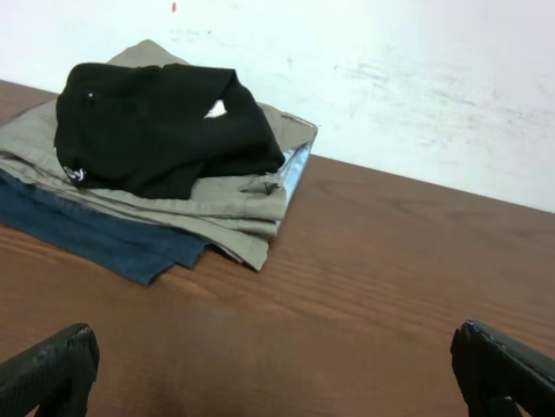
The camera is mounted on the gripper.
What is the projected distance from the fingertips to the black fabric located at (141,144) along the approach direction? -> about 0.254 m
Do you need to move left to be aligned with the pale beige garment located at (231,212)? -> yes
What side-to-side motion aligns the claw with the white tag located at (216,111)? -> left by 0.066 m
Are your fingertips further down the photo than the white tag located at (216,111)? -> yes
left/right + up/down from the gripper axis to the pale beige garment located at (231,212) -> left by 0.040 m and down by 0.078 m
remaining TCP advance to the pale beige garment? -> about 0.229 m
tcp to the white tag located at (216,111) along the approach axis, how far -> about 0.348 m
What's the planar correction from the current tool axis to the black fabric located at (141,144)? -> left by 0.120 m and down by 0.023 m
